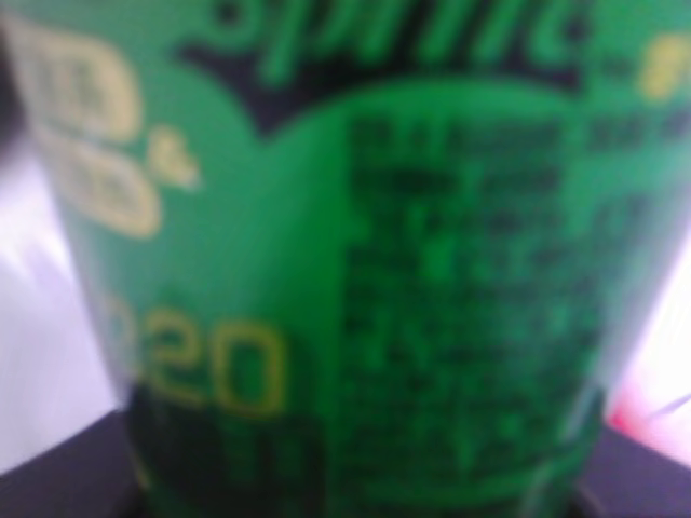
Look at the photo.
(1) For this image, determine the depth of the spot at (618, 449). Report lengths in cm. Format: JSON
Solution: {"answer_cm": 7.2}
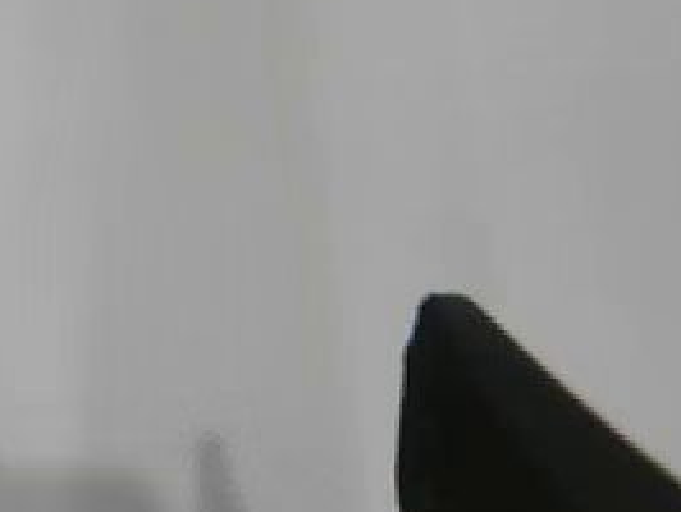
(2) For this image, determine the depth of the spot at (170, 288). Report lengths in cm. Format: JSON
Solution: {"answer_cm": 30.6}
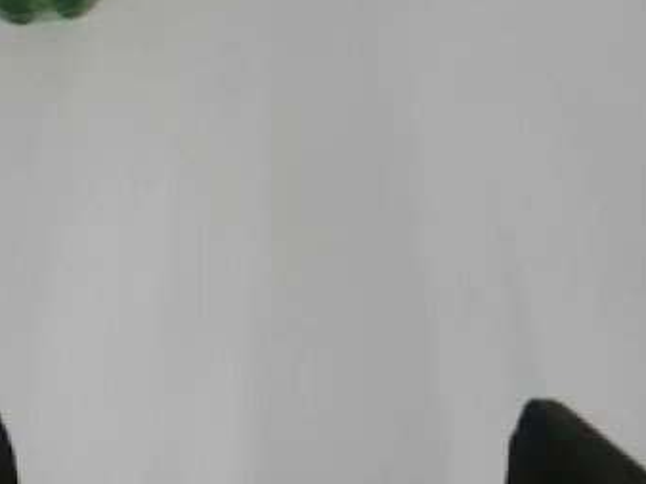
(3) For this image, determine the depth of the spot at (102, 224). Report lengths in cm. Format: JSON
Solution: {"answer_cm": 34.3}
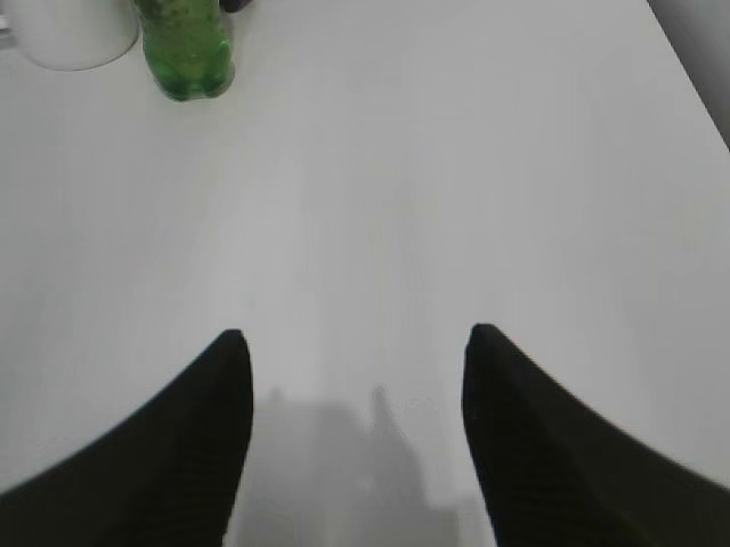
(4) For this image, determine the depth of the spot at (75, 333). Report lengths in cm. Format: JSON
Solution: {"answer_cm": 29.2}
